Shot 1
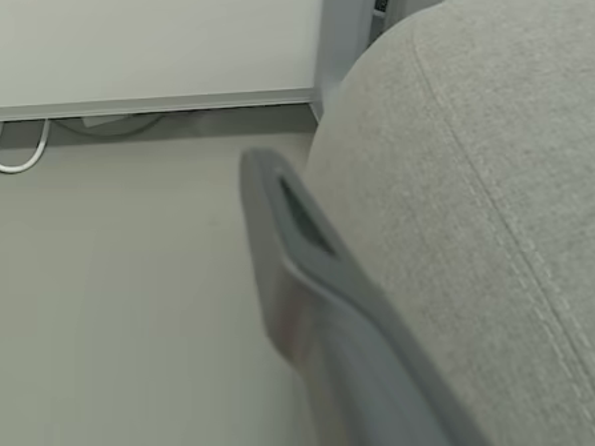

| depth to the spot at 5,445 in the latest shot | 51.6 cm |
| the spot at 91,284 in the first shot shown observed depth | 63.4 cm |
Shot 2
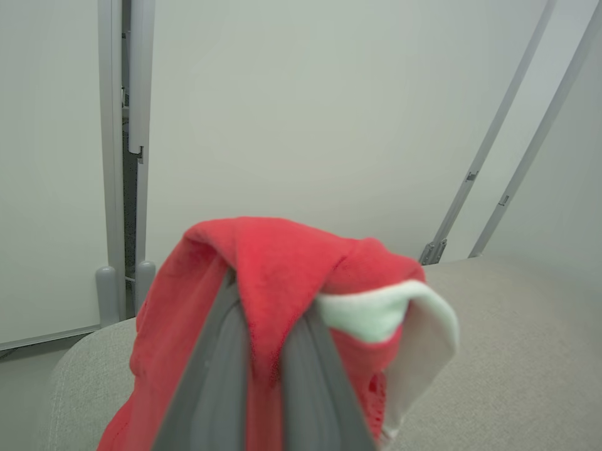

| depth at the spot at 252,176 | 67.0 cm |
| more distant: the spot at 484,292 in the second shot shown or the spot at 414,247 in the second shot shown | the spot at 414,247 in the second shot shown |
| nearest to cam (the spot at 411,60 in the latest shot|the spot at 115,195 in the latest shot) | the spot at 115,195 in the latest shot |
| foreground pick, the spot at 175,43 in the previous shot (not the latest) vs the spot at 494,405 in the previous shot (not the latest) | the spot at 494,405 in the previous shot (not the latest) |
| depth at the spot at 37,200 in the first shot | 70.0 cm |
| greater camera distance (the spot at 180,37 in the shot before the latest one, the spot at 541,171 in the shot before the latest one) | the spot at 180,37 in the shot before the latest one |
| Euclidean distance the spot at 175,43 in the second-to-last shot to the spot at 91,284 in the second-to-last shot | 26.8 cm |
